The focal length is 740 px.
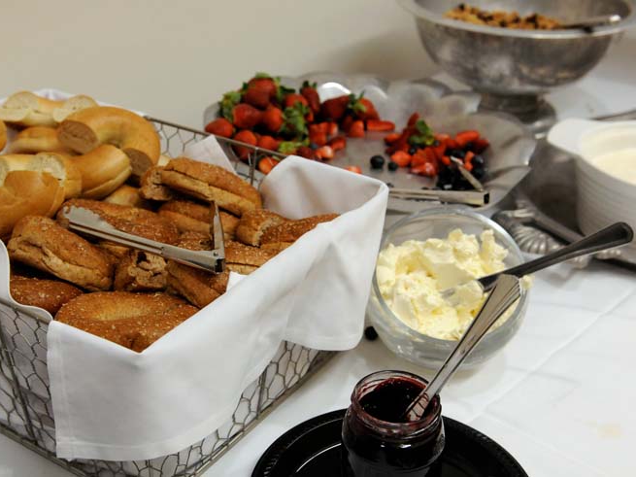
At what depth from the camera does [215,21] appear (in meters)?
1.32

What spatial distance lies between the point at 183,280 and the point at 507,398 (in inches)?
14.8

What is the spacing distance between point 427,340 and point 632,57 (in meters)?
1.49

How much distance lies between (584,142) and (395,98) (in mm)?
424

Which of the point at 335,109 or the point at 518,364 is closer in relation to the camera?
the point at 518,364

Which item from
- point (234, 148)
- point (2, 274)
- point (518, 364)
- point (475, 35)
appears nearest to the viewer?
point (2, 274)

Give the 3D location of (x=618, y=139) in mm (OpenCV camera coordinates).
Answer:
(453, -150, 1126)

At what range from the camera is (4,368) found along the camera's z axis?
0.66m

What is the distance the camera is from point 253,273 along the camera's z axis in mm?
592

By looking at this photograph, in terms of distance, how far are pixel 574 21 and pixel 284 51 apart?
1.89 feet

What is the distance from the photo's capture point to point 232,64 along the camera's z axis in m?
1.40

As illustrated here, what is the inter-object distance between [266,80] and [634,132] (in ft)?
1.98

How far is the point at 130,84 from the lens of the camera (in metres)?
1.21

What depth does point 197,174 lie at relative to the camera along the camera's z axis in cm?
77

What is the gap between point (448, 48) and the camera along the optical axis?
1369 millimetres

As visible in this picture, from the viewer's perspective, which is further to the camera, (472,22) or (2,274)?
(472,22)

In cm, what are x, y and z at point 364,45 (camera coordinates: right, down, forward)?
(11, -45, 172)

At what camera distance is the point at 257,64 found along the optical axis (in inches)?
57.4

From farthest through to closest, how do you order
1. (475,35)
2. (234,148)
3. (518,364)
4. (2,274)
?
1. (475,35)
2. (234,148)
3. (518,364)
4. (2,274)

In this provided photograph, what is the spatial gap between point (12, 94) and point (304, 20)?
733 mm

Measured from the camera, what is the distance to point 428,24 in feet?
4.53

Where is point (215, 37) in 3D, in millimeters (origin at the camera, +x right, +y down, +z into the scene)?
(-185, -360, 1335)

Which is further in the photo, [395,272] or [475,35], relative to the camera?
[475,35]
